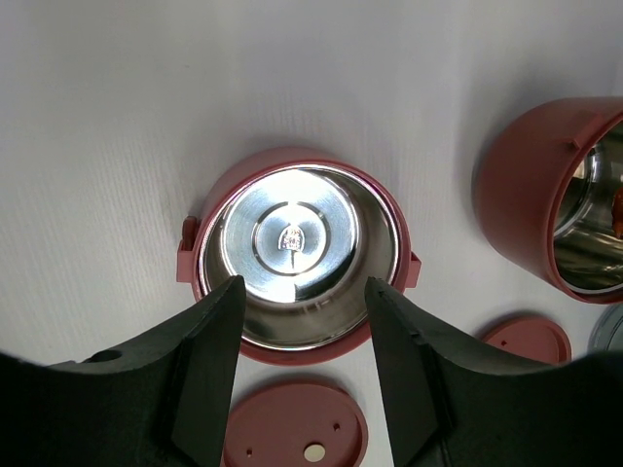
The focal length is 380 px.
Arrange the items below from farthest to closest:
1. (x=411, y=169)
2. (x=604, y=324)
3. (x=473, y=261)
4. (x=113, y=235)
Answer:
(x=604, y=324), (x=473, y=261), (x=411, y=169), (x=113, y=235)

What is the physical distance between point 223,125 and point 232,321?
179 mm

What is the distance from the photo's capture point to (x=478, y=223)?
1.074ft

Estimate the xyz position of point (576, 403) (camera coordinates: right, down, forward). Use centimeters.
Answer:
(2.7, 1.7, 3.9)

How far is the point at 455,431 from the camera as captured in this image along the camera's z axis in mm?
63

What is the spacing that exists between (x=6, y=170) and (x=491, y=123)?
35.4cm

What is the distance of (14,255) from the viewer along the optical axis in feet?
0.858

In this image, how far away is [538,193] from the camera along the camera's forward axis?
245mm

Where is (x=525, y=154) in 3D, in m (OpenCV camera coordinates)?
(0.149, -0.058, 0.264)

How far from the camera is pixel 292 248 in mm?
301

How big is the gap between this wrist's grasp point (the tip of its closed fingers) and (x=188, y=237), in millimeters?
120

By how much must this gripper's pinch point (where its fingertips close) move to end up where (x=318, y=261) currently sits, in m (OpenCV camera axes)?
(0.007, 0.000, 0.161)

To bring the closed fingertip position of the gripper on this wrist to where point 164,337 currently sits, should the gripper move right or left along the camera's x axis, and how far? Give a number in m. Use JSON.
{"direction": "left", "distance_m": 0.032}

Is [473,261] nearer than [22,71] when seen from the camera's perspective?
No

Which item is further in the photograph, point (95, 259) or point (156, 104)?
point (95, 259)

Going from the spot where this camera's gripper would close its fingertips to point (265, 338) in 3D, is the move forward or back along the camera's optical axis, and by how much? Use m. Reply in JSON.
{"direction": "forward", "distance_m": 0.123}

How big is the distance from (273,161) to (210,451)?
0.544 feet

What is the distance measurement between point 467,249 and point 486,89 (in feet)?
0.450

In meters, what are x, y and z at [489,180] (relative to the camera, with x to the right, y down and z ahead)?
(0.139, -0.045, 0.299)

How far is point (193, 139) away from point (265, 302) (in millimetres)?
137

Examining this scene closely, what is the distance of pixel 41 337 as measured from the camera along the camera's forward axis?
285 mm

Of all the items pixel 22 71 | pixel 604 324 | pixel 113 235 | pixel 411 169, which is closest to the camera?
pixel 22 71

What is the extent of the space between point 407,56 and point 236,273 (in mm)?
207

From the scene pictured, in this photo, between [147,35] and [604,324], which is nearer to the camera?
[147,35]

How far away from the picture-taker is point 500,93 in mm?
301

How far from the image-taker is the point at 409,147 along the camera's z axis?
11.79 inches

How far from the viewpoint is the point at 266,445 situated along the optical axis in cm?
36.3
